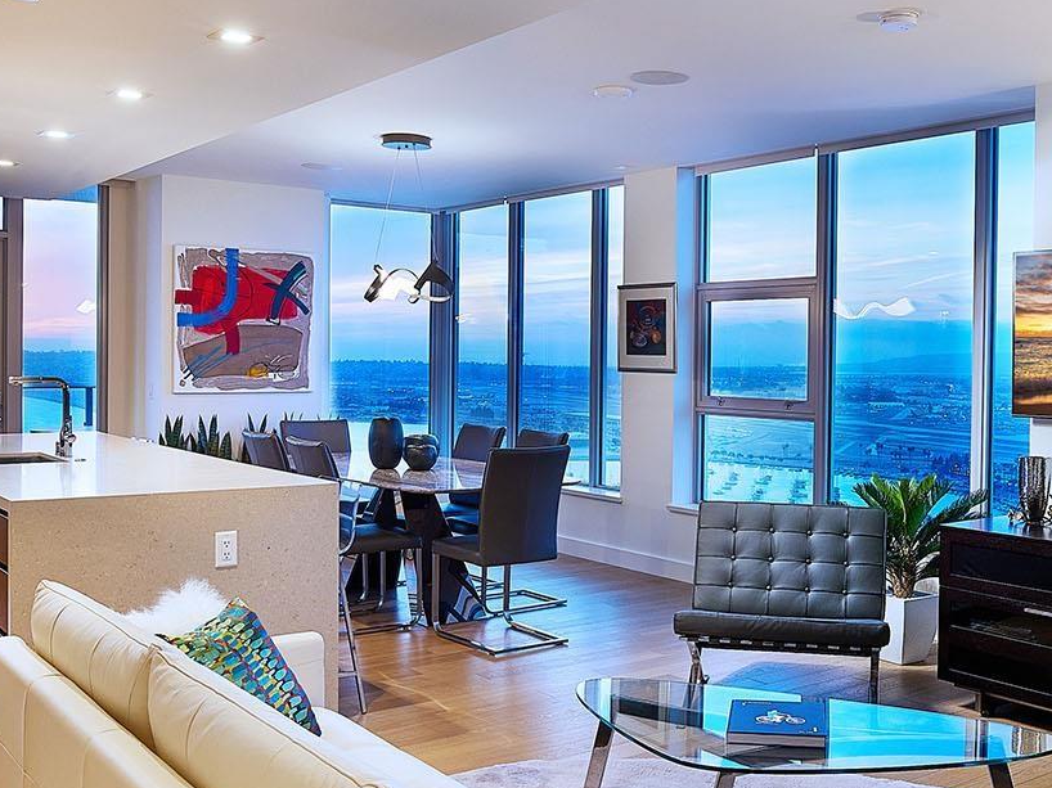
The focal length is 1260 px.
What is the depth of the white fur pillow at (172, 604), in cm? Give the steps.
Opposite edges: (140, 629), (218, 590)
True size ≈ 19.5 cm
Size in pixels = √((218 − 140)² + (629 − 590)²) = 87 px
Depth = focal length × true size ÷ size in pixels = 1260 × 19.5 ÷ 87 = 282.4 cm
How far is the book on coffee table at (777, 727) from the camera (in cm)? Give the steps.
Opposite edges: (726, 722), (830, 725)
True size ≈ 26.0 cm
Size in pixels = √((830 − 726)² + (725 − 722)²) = 104 px
Depth = focal length × true size ÷ size in pixels = 1260 × 26.0 ÷ 104 = 315.0 cm
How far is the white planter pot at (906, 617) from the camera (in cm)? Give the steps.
Opposite edges: (922, 580), (918, 665)
True size ≈ 36.8 cm
Size in pixels = √((922 − 918)² + (665 − 580)²) = 85 px
Depth = focal length × true size ÷ size in pixels = 1260 × 36.8 ÷ 85 = 545.5 cm
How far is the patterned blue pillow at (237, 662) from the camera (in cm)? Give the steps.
Opposite edges: (167, 639), (320, 733)
True size ≈ 37.6 cm
Size in pixels = √((320 − 167)² + (733 − 639)²) = 180 px
Depth = focal length × true size ÷ size in pixels = 1260 × 37.6 ÷ 180 = 263.2 cm
